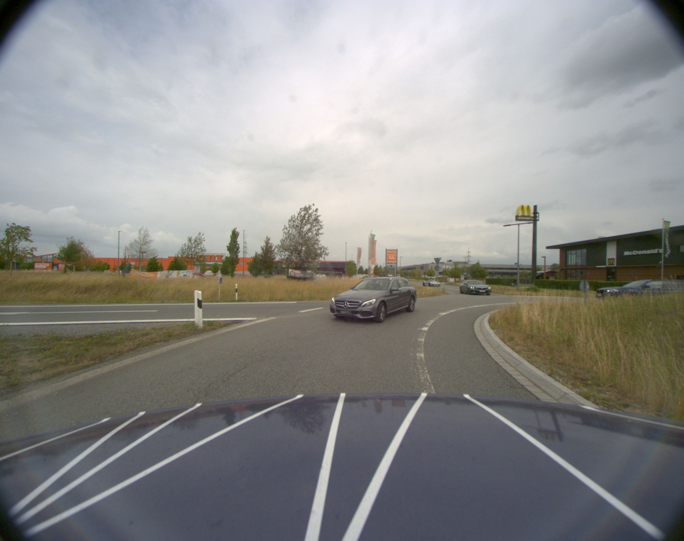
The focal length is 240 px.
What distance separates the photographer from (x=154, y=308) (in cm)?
1137

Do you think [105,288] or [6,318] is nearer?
[6,318]

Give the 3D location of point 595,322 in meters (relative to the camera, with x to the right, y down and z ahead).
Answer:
(6.82, 1.32, 6.51)

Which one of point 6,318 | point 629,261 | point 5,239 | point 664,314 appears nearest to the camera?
point 664,314

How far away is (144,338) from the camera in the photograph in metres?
6.27

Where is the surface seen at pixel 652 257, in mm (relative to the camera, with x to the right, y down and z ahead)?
(48967, -2482, 38065)

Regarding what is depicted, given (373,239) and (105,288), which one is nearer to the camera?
(105,288)

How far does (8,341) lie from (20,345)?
78cm

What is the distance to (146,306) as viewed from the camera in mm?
12214

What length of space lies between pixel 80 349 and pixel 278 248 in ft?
87.6

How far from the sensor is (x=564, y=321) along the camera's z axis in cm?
682

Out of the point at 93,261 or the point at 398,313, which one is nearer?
the point at 398,313

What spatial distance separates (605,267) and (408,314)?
2330 inches

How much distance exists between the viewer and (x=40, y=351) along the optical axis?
531 cm

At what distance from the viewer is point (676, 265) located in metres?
34.8

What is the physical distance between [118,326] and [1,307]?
1129 centimetres

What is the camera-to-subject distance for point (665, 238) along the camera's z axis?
3346cm

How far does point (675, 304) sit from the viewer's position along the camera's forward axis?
6.75 metres

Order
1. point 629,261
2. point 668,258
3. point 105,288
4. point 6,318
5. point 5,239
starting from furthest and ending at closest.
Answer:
1. point 629,261
2. point 668,258
3. point 5,239
4. point 105,288
5. point 6,318

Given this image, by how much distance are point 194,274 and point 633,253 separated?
68318 millimetres

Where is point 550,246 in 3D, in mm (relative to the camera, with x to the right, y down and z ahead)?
(49460, -6229, 57235)

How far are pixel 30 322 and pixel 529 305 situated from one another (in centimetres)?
1792

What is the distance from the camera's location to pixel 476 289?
2307 centimetres
